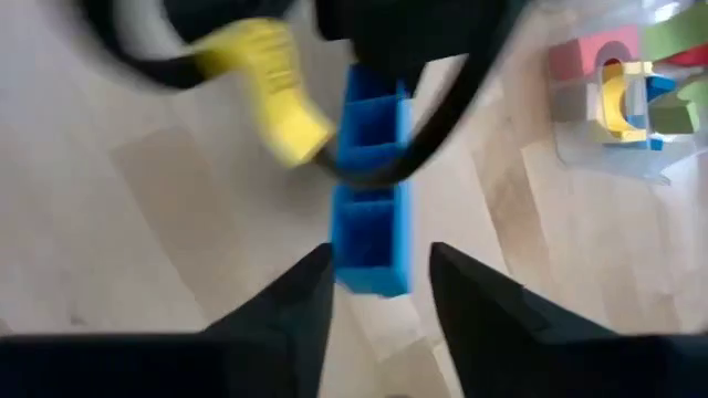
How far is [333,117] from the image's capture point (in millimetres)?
259

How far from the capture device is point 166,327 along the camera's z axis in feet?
0.81

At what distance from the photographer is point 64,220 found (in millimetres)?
219

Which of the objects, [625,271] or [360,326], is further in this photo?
[625,271]

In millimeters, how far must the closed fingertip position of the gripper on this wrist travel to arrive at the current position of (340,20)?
102

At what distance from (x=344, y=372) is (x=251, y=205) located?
156 mm

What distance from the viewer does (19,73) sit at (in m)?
0.20

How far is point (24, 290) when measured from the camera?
218 mm

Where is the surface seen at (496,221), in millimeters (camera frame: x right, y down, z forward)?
(124, 19, 315)

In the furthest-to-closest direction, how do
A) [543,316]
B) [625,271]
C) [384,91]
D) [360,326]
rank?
[625,271] → [360,326] → [384,91] → [543,316]

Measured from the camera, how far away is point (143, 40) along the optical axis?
22.0 centimetres

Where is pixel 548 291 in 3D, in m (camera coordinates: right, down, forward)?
(0.187, 0.088, 0.345)

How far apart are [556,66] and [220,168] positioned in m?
0.28

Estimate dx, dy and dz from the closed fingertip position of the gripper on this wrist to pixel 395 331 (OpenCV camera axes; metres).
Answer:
(0.024, 0.091, 0.192)

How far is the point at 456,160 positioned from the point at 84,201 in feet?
0.86

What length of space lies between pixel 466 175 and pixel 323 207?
0.12 meters

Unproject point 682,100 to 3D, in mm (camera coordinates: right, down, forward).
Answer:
(301, -92, 328)

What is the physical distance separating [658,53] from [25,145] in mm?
464

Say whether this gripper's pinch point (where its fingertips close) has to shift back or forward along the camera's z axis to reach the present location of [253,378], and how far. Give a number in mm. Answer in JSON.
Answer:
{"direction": "back", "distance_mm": 69}

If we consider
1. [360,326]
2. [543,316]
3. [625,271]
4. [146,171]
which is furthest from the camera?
[625,271]

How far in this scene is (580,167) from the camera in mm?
334

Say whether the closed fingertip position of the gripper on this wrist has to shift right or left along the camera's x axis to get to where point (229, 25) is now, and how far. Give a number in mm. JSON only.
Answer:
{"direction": "left", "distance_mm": 56}

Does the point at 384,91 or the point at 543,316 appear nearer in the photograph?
the point at 543,316

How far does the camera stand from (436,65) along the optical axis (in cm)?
27.8

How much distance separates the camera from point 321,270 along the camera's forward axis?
0.272 feet

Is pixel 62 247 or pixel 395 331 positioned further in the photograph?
pixel 395 331

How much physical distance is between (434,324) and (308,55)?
23.9 centimetres
